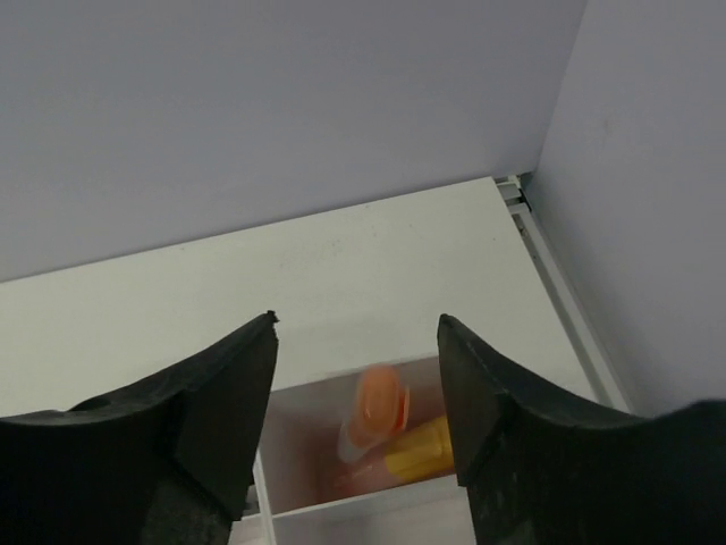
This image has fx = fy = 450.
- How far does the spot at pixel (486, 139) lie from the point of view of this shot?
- Around 382 millimetres.
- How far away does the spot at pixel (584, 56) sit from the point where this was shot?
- It's about 311 millimetres away.
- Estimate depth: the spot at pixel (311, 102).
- It's 317 millimetres away.
